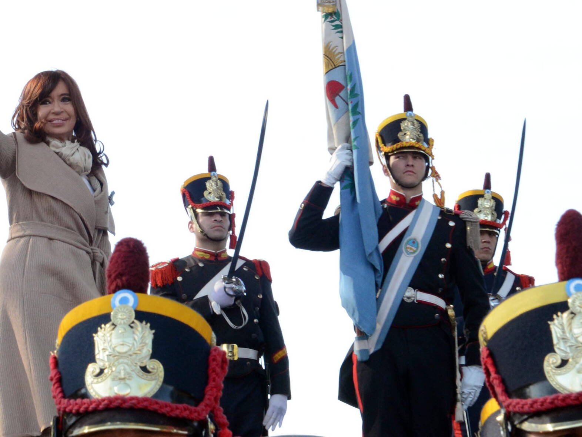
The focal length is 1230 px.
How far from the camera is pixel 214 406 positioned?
502 cm

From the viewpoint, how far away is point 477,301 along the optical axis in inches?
267

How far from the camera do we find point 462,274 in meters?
6.90

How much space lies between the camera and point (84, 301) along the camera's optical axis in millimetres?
6622

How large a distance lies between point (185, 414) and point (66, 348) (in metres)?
0.59

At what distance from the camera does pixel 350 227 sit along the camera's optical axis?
6.81 metres

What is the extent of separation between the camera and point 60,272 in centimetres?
667

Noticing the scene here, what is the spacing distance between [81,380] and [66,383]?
0.10 metres

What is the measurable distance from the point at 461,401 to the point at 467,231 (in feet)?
3.28

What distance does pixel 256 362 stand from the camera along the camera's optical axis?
313 inches

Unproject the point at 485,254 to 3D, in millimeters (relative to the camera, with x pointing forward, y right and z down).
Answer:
(10043, 1592, 290)

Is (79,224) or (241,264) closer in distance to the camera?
(79,224)

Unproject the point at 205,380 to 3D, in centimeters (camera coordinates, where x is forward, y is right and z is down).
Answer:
(504, -35, 67)

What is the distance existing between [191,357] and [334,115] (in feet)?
8.18

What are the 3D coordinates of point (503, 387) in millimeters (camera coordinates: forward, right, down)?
(4924, 850, 674)

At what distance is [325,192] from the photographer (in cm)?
687

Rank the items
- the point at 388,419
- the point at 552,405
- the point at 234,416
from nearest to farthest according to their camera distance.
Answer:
1. the point at 552,405
2. the point at 388,419
3. the point at 234,416

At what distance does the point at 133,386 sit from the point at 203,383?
342 millimetres

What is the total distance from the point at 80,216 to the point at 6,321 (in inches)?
29.5

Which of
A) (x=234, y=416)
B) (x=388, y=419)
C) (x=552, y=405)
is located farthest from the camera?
(x=234, y=416)

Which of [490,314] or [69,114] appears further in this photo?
[69,114]

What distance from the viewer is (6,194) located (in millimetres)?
6891

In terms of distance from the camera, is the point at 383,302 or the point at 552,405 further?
the point at 383,302
